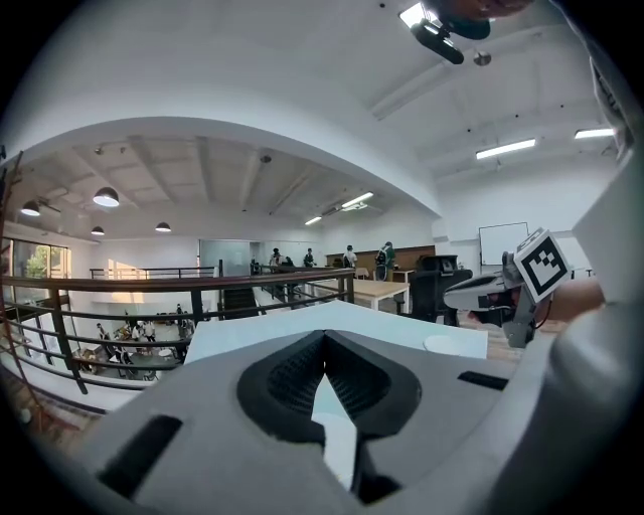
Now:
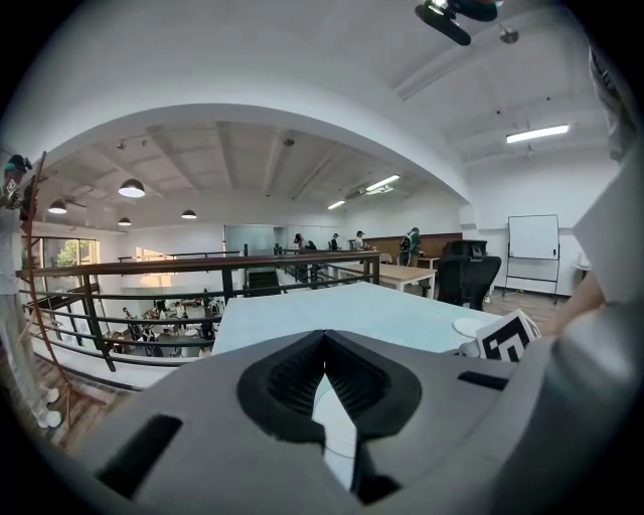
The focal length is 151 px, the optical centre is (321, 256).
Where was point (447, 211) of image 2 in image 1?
[419, 226]
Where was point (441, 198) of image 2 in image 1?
[413, 213]
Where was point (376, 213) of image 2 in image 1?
[352, 229]
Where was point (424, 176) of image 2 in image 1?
[396, 194]
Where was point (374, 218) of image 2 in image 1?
[350, 234]
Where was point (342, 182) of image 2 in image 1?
[319, 198]
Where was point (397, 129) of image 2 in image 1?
[372, 149]
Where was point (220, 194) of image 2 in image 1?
[196, 207]
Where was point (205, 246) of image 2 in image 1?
[179, 261]
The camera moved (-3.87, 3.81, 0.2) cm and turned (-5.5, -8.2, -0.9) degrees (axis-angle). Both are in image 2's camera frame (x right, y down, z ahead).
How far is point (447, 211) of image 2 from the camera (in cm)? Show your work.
Same point in image 1: (419, 226)
Lens distortion: too large to triangulate
Estimated depth ≈ 349.0 cm
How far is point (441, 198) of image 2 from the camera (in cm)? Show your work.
Same point in image 1: (413, 213)
Lens distortion: too large to triangulate
Estimated depth ≈ 359.9 cm
